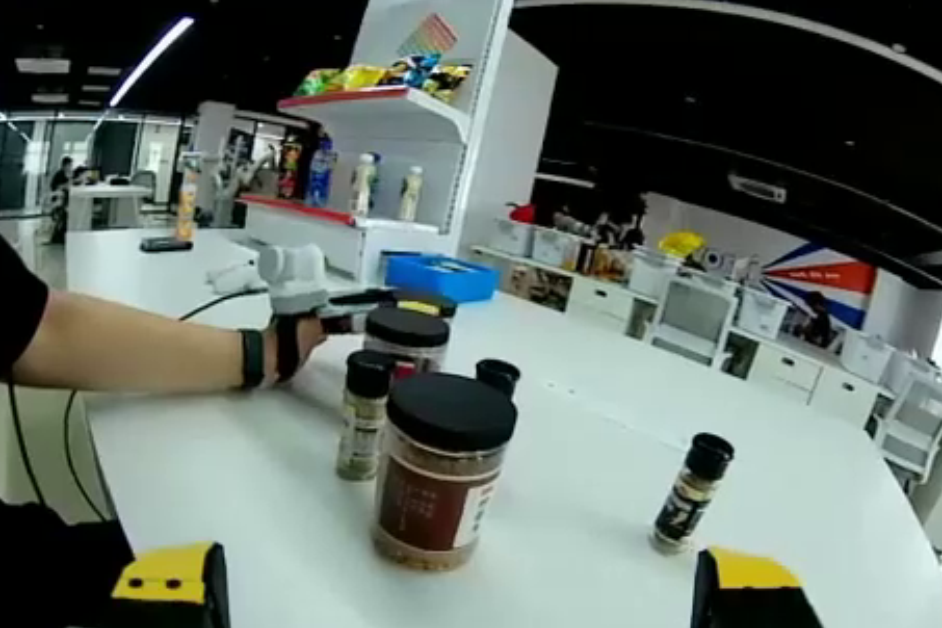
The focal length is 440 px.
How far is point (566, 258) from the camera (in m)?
2.720
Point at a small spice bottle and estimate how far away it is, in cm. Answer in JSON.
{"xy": [712, 454], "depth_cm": 30.6}
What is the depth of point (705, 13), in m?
2.017
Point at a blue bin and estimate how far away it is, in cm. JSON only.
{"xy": [429, 273], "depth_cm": 104.8}
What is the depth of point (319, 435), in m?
0.419
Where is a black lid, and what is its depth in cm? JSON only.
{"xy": [448, 412], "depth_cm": 26.2}
